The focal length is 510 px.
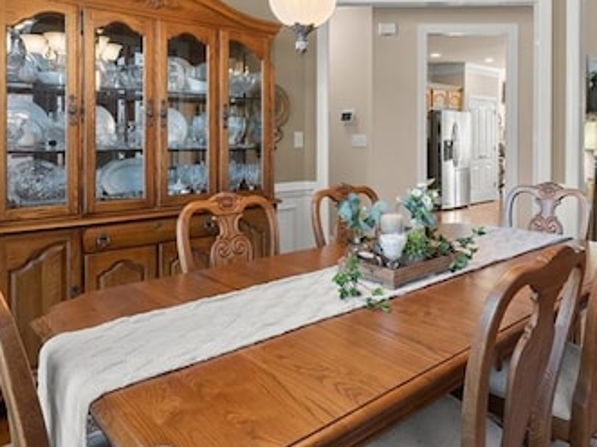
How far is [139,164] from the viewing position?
2.70m

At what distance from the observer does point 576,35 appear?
332 cm

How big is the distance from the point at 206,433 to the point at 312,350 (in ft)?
1.19

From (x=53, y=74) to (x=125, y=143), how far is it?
0.45m

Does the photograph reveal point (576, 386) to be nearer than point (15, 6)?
Yes

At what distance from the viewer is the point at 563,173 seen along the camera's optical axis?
3.53m

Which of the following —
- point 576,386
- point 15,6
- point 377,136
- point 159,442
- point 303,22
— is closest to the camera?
point 159,442

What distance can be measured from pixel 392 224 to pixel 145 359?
34.5 inches

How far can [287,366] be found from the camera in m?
1.16

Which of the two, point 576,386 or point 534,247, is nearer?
point 576,386

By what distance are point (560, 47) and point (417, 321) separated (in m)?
3.00

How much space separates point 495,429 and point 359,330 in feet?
1.49

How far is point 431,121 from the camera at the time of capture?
312 inches

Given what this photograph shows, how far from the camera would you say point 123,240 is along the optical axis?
2.61 m

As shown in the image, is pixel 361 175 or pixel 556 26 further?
pixel 361 175

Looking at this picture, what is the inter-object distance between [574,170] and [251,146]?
2305mm

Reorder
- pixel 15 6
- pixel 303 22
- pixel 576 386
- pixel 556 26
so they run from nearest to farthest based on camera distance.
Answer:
1. pixel 576 386
2. pixel 303 22
3. pixel 15 6
4. pixel 556 26

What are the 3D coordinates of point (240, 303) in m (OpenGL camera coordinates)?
(-0.16, -0.23, -1.55)

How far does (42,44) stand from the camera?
2401mm

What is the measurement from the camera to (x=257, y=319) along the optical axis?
4.68 feet

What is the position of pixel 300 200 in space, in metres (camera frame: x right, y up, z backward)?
(0.03, 0.18, -3.76)

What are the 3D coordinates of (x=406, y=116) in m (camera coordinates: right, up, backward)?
(1.21, 1.19, -5.48)

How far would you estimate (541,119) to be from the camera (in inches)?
139
